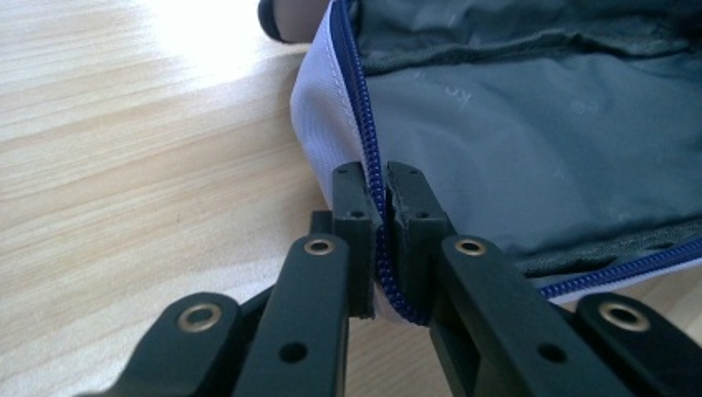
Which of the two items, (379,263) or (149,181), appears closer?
(379,263)

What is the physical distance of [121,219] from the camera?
0.159 m

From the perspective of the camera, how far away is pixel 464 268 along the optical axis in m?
0.068

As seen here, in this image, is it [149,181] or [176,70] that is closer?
[149,181]

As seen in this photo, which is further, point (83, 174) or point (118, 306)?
point (83, 174)

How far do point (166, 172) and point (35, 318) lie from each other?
0.248 feet

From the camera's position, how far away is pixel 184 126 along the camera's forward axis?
189 millimetres

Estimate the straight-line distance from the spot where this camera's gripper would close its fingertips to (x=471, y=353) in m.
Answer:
0.054

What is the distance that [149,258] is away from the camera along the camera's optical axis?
0.152 meters

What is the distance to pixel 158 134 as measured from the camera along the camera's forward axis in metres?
0.184

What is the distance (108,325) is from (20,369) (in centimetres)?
2.8

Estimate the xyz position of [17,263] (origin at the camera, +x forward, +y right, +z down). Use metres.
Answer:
(0.143, -0.134, 0.026)

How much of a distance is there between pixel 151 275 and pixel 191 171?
0.054 m

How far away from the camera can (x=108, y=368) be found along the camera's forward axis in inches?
5.10

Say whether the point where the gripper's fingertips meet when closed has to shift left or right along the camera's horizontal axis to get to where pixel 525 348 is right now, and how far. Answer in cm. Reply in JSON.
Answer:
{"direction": "right", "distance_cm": 2.0}

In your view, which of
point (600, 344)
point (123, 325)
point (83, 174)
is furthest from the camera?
point (83, 174)

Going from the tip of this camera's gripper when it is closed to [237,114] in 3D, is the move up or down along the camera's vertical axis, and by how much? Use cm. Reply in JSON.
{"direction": "up", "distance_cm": 4.2}

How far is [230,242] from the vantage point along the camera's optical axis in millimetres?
161

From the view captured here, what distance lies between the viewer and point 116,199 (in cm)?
16.3

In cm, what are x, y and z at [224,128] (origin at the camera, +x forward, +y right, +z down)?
(19.3, -6.8, -3.8)

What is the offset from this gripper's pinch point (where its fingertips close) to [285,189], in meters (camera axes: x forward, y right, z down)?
(0.071, -0.037, 0.000)

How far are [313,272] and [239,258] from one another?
0.331 feet

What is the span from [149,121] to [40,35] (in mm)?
94

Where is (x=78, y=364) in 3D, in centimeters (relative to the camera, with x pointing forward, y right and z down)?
(12.9, -9.8, 6.0)

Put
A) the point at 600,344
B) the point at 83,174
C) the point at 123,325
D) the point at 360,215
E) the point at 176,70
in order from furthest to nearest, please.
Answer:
the point at 176,70
the point at 83,174
the point at 123,325
the point at 360,215
the point at 600,344

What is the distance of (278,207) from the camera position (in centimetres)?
17.3

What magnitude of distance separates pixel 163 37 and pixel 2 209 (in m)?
0.129
